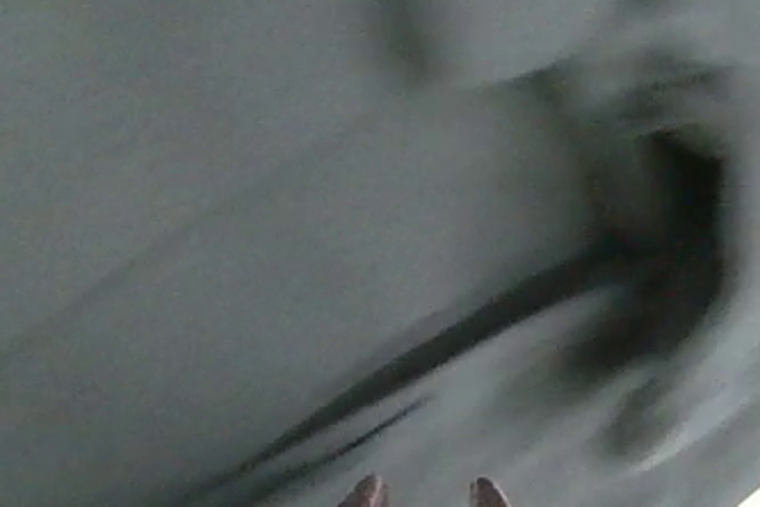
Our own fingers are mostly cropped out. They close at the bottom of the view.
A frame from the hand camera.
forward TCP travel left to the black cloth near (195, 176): 1.9 centimeters
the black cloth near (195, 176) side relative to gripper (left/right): Left
